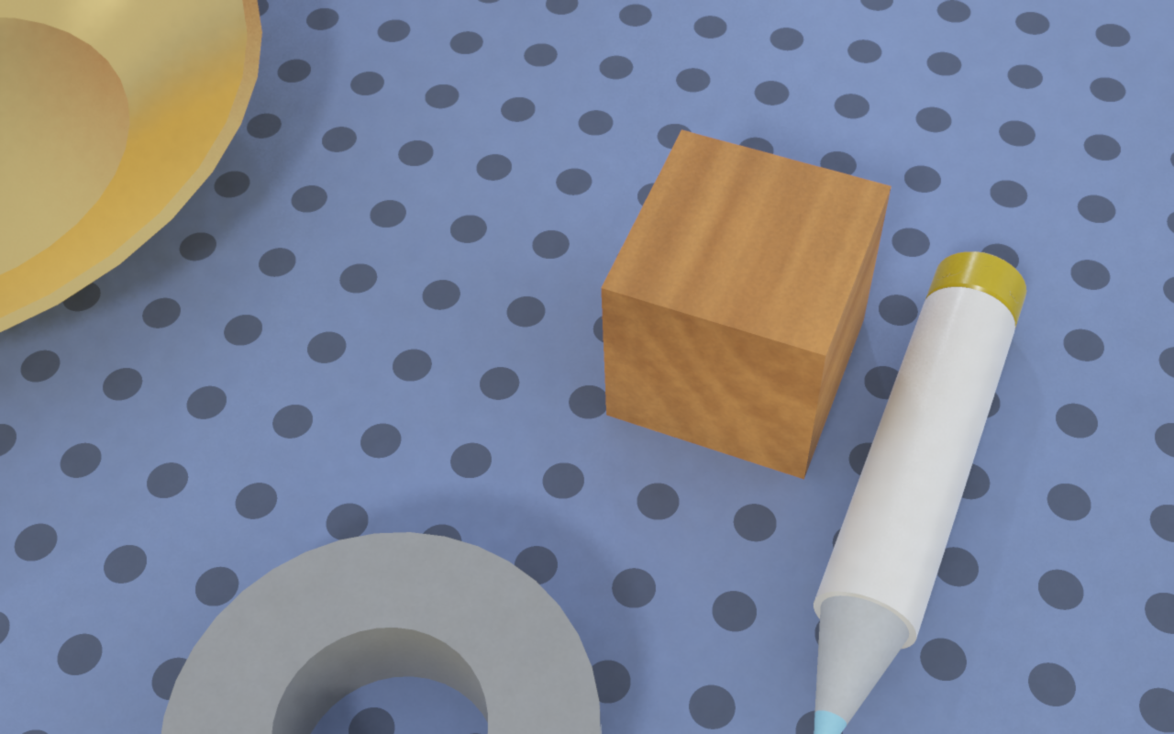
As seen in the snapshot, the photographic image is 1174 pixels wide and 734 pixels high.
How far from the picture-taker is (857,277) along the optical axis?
0.769ft

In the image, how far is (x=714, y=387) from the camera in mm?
243

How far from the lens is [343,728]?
0.759 feet

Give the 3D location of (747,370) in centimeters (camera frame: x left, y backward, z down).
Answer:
(-2.6, -23.5, 0.1)

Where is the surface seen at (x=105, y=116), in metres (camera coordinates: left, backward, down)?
(0.103, -0.308, -0.054)

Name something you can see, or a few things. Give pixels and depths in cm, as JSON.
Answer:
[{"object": "block", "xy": [740, 300], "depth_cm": 23.1}]

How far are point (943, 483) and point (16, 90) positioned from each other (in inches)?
8.42

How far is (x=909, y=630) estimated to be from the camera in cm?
22.6

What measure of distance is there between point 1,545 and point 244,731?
70 mm

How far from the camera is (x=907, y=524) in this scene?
230mm

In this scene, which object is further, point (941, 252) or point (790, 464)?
point (941, 252)

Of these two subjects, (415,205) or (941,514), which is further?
(415,205)

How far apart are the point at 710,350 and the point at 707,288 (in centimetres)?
1.0

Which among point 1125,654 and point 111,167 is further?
point 111,167

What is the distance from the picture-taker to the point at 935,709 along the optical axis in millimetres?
230

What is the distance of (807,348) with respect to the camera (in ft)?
0.738

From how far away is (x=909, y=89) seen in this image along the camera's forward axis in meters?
0.309

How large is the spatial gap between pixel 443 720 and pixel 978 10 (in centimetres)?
19.9
